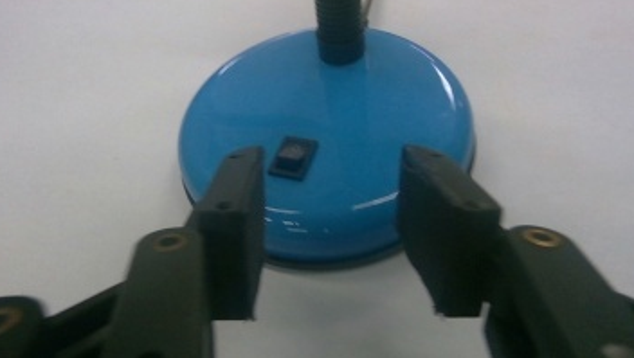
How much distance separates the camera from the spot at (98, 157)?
21.1 centimetres

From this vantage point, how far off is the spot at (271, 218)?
15.1 centimetres

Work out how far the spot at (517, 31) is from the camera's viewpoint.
24.1 centimetres

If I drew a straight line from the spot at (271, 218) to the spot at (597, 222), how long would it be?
13.1 centimetres

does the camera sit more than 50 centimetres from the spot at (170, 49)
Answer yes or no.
No

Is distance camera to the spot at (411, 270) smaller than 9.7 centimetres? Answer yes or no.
No

